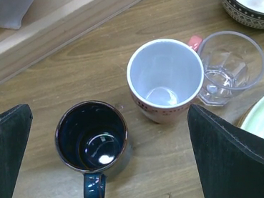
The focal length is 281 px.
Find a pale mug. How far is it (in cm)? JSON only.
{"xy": [165, 77], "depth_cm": 31.0}
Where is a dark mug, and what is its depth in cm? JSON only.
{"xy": [92, 138], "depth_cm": 30.5}
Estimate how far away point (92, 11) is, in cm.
35.4
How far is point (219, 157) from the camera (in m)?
0.104
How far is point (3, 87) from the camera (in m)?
0.359
